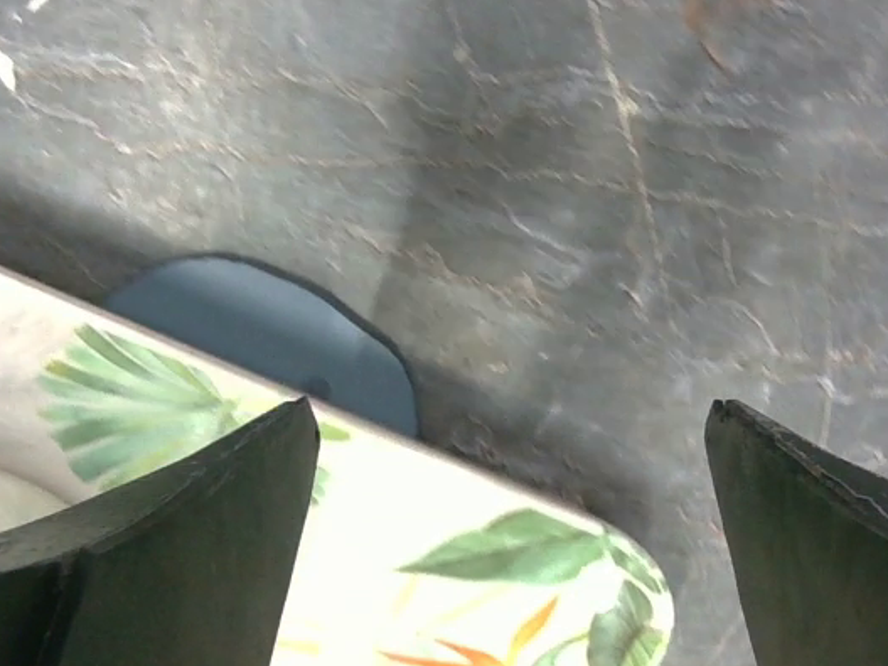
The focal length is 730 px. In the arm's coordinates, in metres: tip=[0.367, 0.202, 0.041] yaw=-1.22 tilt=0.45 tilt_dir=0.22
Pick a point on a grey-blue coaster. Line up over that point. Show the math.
Grey-blue coaster: at (214, 300)
Spot straight below the gripper: (502, 343)
Error right in the image ≈ -0.066 m
Error up in the image ≈ 0.014 m
Image right, in the arm's axes = (cos(yaw), sin(yaw)) = (cos(-1.22), sin(-1.22)) = (0.344, -0.939)
Image up, in the arm's axes = (-sin(yaw), cos(yaw)) = (0.939, 0.344)
Move = error right × image right + error up × image up = -0.066 × (0.344, -0.939) + 0.014 × (0.939, 0.344) = (-0.010, 0.067) m
New position = tip + move = (0.367, 0.202) + (-0.010, 0.067) = (0.357, 0.269) m
Distance to move = √((-0.010)² + 0.067²) = 0.068 m
Lined up already (within 0.02 m)? 0.068 ≥ 0.02, so no
